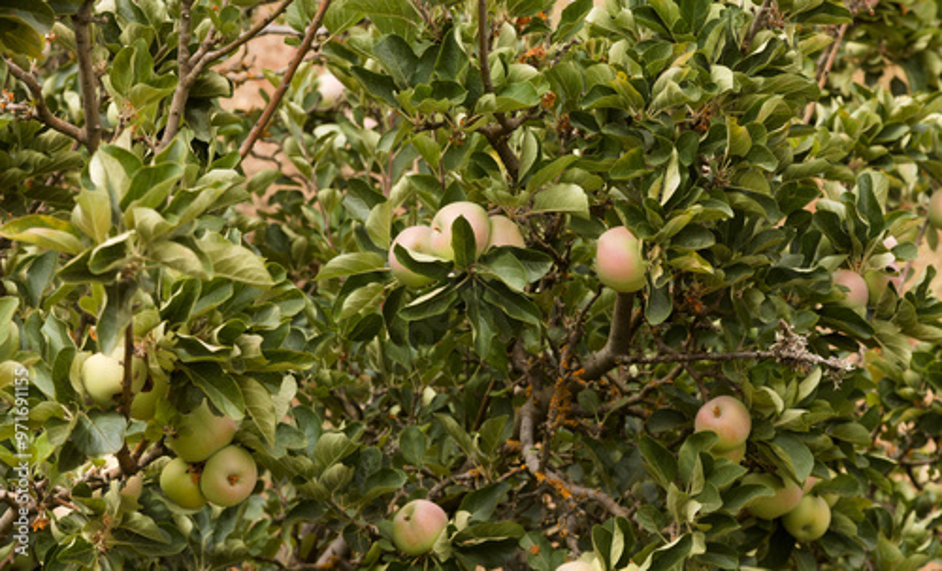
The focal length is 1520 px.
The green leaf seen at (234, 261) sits 1.4 meters from the camera.
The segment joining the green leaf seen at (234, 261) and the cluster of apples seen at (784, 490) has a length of 0.7 meters.
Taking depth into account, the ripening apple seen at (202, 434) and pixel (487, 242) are 0.3 meters apart.
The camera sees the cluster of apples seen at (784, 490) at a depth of 1.7 meters.
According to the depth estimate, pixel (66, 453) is 1.5 meters from the camera.
